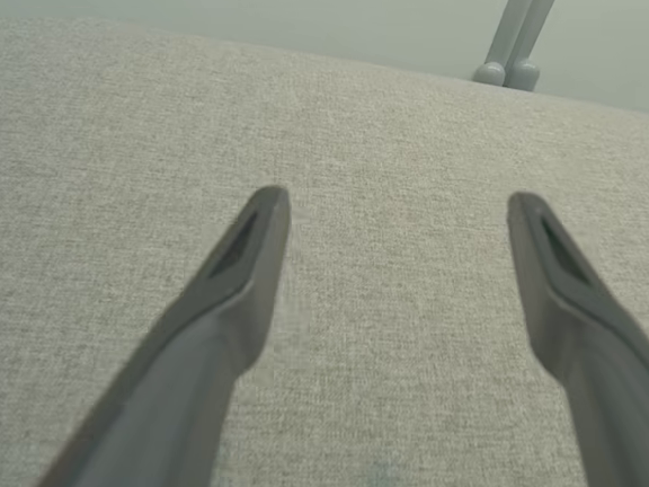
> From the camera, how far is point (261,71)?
0.301 meters
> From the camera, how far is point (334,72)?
0.317 meters
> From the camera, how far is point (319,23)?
0.597 meters
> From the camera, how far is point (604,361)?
0.069 meters
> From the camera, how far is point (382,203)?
0.229 meters
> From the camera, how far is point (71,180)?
0.212 meters
